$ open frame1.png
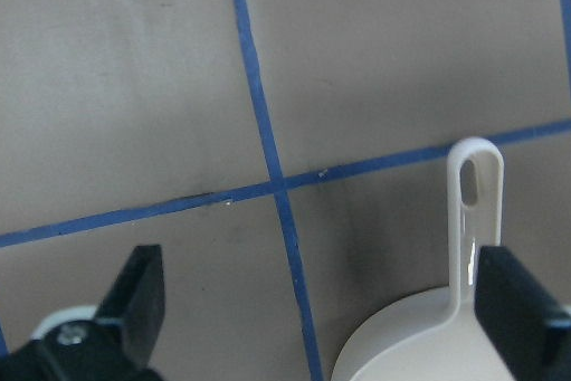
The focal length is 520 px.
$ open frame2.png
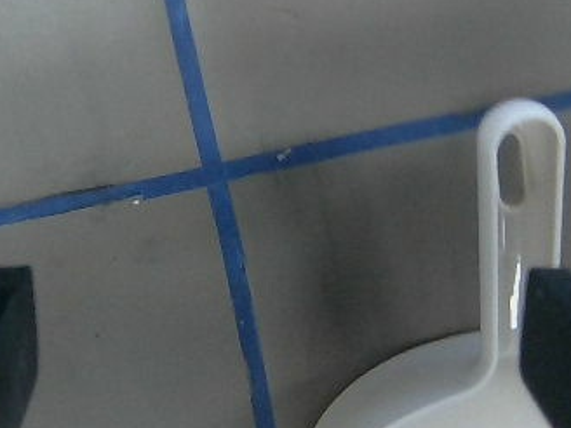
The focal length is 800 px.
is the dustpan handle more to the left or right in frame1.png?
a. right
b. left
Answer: a
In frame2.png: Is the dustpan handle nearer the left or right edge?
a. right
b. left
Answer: a
